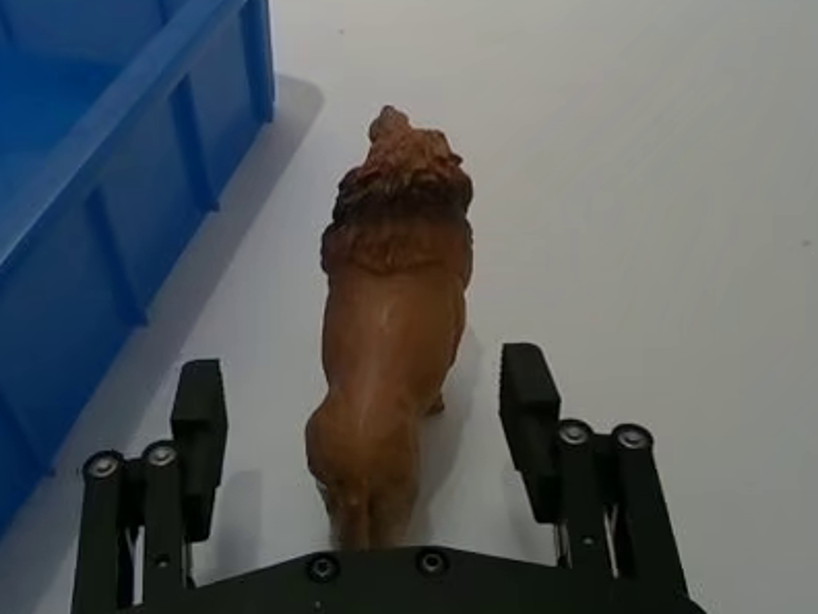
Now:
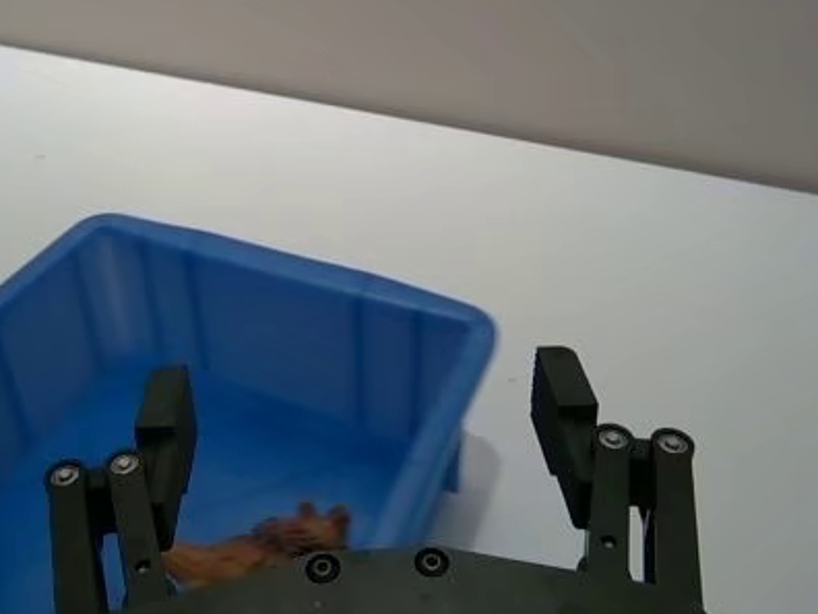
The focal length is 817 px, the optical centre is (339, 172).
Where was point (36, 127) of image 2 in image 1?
out of view
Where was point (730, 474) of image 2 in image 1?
[557, 94]
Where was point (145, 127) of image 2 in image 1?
out of view
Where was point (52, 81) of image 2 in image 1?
out of view
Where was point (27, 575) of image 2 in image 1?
out of view
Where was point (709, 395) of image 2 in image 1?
[546, 33]
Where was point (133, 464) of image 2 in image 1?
on the gripper
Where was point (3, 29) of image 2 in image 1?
out of view
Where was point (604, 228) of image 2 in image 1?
out of view
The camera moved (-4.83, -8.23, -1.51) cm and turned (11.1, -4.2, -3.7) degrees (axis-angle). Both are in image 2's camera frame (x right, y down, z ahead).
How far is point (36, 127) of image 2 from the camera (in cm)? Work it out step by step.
Same point in image 1: out of view, so can't triangulate
Estimated depth: about 57.2 cm
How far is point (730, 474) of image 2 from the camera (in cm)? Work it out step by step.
Same point in image 1: (557, 94)
Lens distortion: small
With the camera's turn undone = (557, 94) rotated by (-11.1, 4.2, 3.7) degrees = (623, 269)
Shift in y = 269 - 474 = -205 px
Pixels from centre = 269 - 172 = 97 px
Depth = (focal length * move down - pixels from centre * move ahead) / shift = (817 * (-8.23) - 97 * (-1.51)) / (-205) = (-6723.91 - (-146.47)) / (-205) = -6577.44 / (-205) = 32.1 cm
